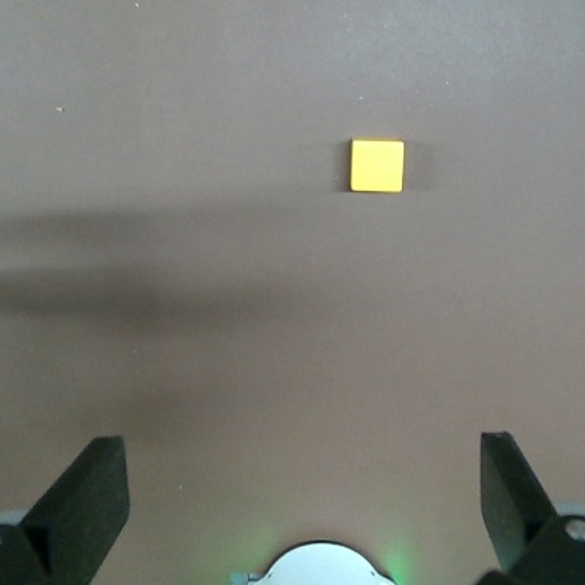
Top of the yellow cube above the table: 0.035 m
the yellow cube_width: 0.052 m
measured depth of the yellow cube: 0.607 m
